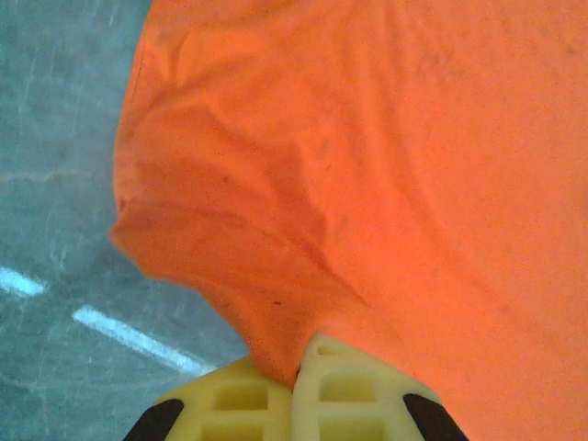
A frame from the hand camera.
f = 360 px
what is distance of pixel x=404, y=162 to the camera 0.239 metres
How far is pixel x=270, y=364 from me, looking through this camera? 0.077 metres
Does pixel x=542, y=23 appear closer to the camera than pixel x=267, y=361 in this picture? Reply YES or NO. NO
Could you work out the distance between pixel x=424, y=330 and pixel x=404, y=162? 0.121 metres
